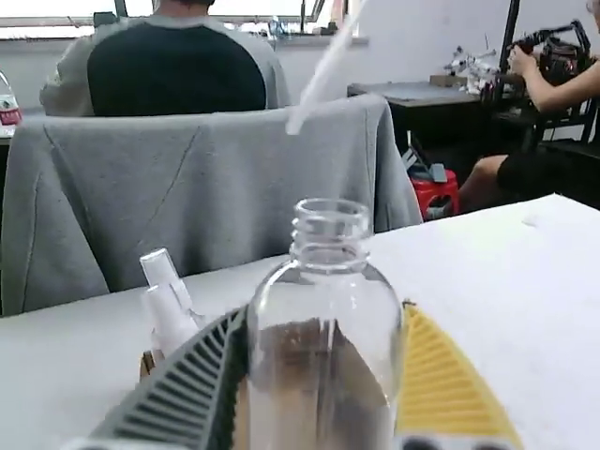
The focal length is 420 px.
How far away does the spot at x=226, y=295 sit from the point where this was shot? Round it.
50 cm
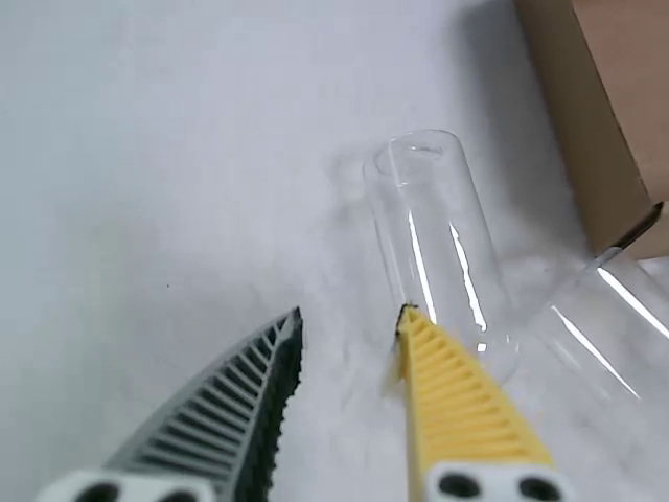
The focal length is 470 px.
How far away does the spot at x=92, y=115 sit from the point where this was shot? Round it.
26 cm
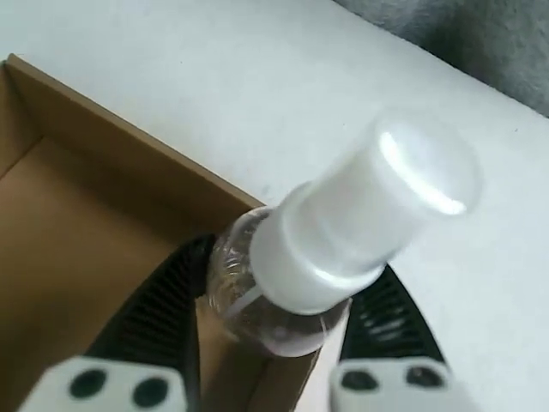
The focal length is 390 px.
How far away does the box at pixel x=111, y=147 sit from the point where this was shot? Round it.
16 cm
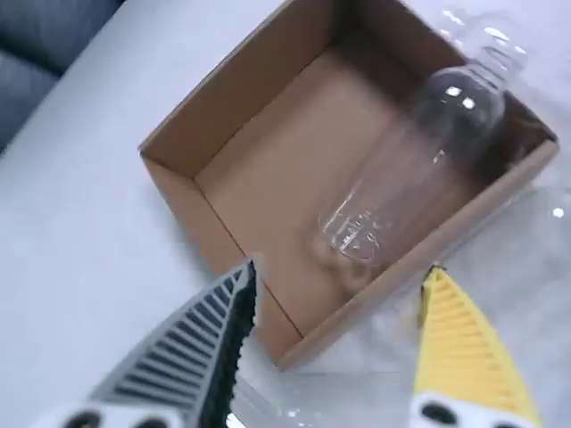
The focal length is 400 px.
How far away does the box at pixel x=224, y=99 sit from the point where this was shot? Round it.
25 cm
